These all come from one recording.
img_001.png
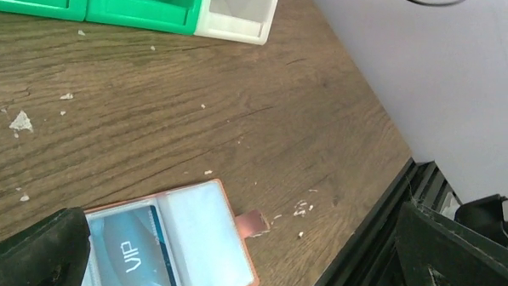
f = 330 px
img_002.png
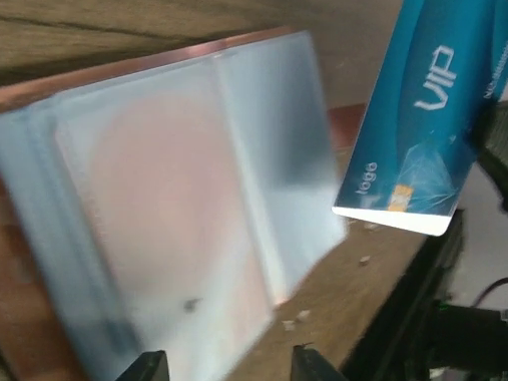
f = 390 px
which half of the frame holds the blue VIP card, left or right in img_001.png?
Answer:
left
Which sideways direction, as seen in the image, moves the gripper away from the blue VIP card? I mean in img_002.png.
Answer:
left
